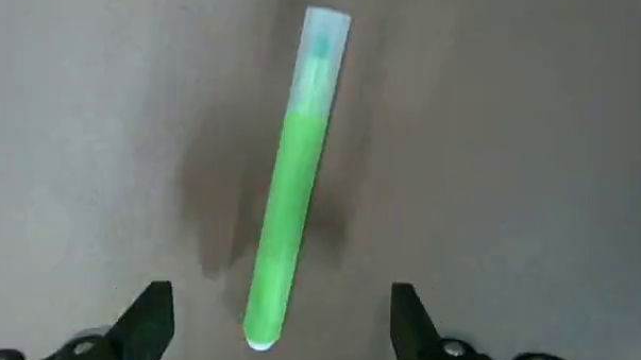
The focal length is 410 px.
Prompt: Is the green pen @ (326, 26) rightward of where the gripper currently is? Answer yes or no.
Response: Yes

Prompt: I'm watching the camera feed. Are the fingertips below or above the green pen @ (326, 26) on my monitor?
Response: Below

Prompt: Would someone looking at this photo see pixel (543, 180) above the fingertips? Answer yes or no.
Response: Yes

